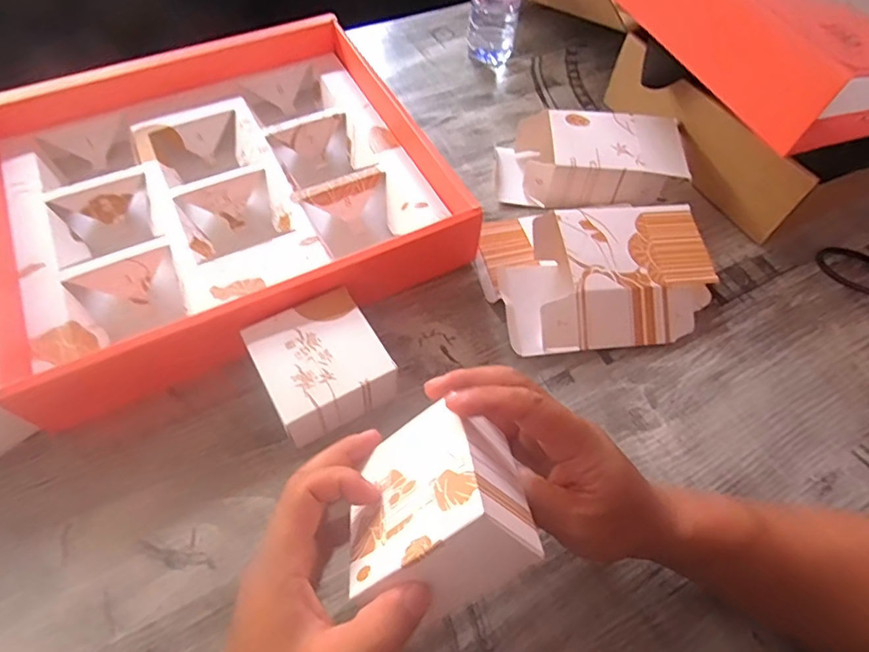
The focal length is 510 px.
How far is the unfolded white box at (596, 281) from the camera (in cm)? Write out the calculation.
Edge pixels: (483, 288), (714, 267)
Actual span ≈ 21.1 cm
Span in pixels = √((714 - 483)² + (288 - 267)²) = 232 px
Distance from the camera = focal length × actual span / span in pixels = 510 × 21.1 / 232 = 46.4 cm
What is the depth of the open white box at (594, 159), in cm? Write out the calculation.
Edge pixels: (496, 161), (687, 161)
Actual span ≈ 19.6 cm
Span in pixels = 687 - 496 = 191 px
Distance from the camera = focal length × actual span / span in pixels = 510 × 19.6 / 191 = 52.3 cm
